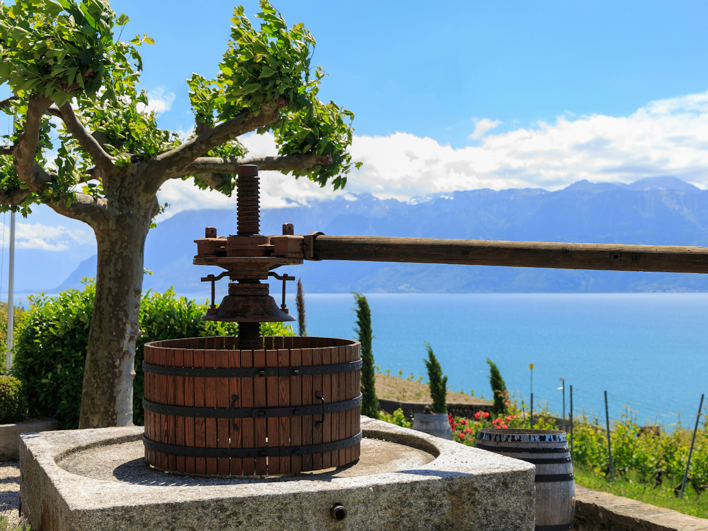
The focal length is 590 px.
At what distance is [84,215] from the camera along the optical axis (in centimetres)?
713

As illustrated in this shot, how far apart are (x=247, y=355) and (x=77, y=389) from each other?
5.90m

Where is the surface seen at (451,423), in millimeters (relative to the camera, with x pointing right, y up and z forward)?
(2026, -3285, 12195)

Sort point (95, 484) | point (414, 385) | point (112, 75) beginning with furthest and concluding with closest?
point (414, 385)
point (112, 75)
point (95, 484)

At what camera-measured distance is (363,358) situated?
12.7 m

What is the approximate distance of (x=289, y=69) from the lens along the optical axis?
6.29 meters

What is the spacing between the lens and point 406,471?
4004 mm

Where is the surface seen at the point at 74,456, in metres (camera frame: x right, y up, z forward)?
(-2.37, -1.62, 4.97)

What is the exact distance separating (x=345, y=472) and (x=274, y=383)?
0.90 m

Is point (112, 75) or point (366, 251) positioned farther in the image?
point (112, 75)

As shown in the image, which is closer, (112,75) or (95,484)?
(95,484)

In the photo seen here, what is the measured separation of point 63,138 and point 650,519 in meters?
7.91

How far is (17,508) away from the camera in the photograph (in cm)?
581

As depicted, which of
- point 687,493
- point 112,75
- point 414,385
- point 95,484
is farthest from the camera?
point 414,385

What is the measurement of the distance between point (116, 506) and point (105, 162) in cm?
540

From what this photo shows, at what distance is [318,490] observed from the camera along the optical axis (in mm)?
3520

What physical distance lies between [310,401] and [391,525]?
0.97m

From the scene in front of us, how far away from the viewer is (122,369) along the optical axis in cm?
735

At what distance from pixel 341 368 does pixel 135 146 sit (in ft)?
18.1

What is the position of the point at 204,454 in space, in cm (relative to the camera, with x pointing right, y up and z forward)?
(-105, -132, 410)

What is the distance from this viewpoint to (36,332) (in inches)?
354

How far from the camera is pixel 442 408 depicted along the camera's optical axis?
42.1 ft
